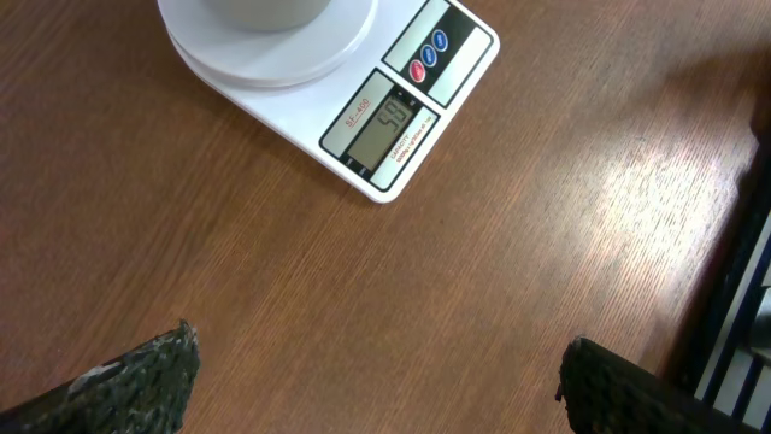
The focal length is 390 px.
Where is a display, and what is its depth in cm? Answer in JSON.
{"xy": [394, 115], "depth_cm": 26.5}
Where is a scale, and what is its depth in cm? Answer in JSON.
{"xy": [357, 82], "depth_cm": 26.3}
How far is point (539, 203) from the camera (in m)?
0.282
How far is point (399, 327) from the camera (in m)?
0.262
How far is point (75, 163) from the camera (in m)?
0.266
